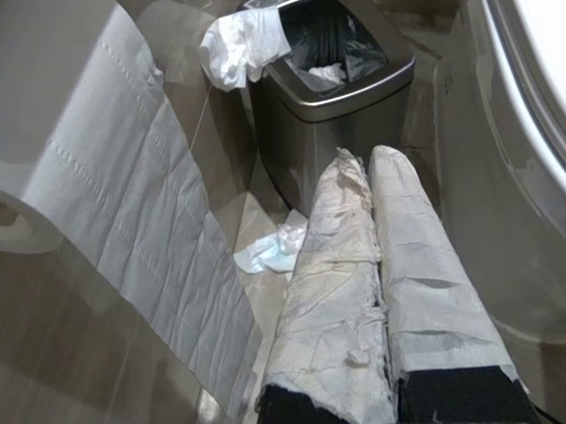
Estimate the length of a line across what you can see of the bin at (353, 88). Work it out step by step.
Actual size ≈ 20.5 cm
Edge pixels: (252, 105), (411, 79)
Size in the image = √((411 - 252)² + (105 - 79)²) = 161 px
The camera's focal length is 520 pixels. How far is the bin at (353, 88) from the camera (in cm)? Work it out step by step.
Distance from the camera = focal length · actual size / size in the image = 520 · 20.5 / 161 = 66.2 cm
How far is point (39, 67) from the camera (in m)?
0.19
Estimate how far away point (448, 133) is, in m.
0.87
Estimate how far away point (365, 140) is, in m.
0.68
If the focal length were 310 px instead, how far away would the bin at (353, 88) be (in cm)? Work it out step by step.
Distance from the camera = focal length · actual size / size in the image = 310 · 20.5 / 161 = 39.5 cm
